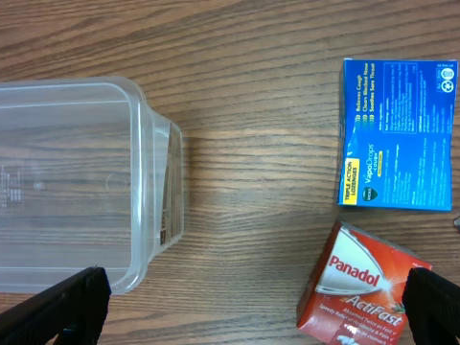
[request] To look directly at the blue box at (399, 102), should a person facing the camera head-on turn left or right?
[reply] Left
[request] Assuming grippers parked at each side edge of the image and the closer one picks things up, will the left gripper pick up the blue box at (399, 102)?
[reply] No
